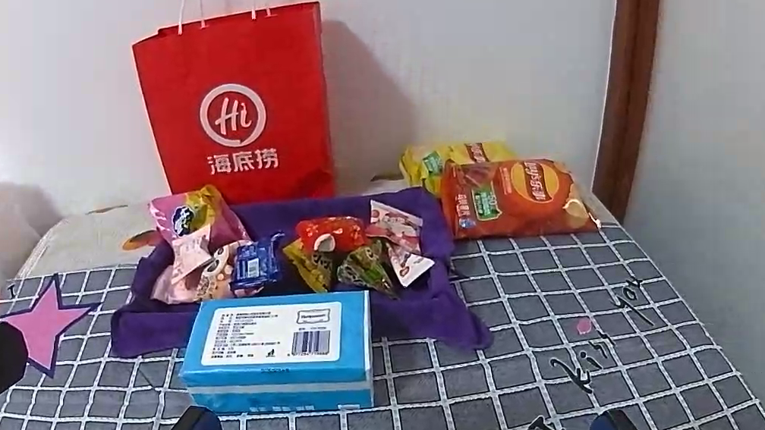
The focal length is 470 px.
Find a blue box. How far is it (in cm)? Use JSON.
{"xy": [255, 353], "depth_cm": 35.4}
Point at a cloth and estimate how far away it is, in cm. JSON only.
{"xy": [428, 309], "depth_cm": 43.1}
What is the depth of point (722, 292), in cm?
55.0
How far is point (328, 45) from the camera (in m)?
0.59
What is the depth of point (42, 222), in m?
0.66
